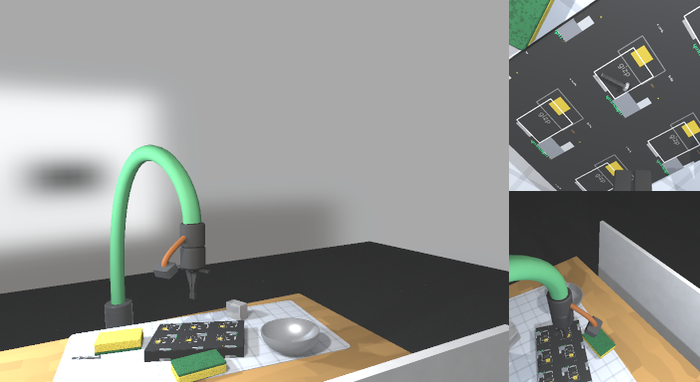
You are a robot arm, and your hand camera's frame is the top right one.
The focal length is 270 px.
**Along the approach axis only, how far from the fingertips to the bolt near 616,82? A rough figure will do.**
0.10 m more.

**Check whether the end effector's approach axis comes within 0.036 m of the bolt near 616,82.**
Yes

